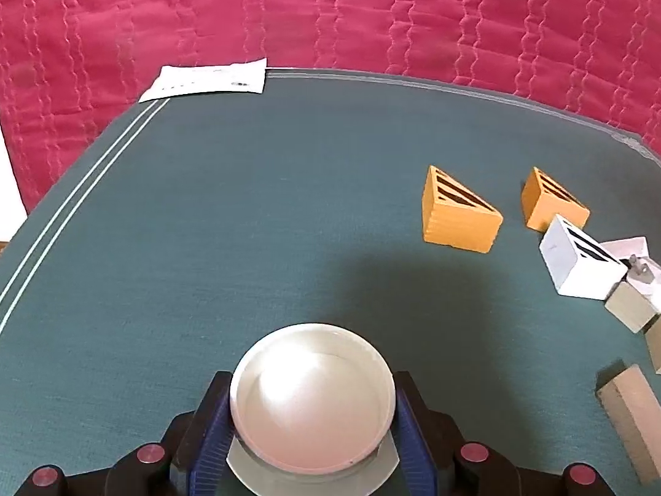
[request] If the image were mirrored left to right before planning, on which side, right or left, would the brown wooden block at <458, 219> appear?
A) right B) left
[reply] B) left
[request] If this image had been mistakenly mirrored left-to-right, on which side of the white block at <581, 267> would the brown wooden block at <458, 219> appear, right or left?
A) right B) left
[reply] A) right
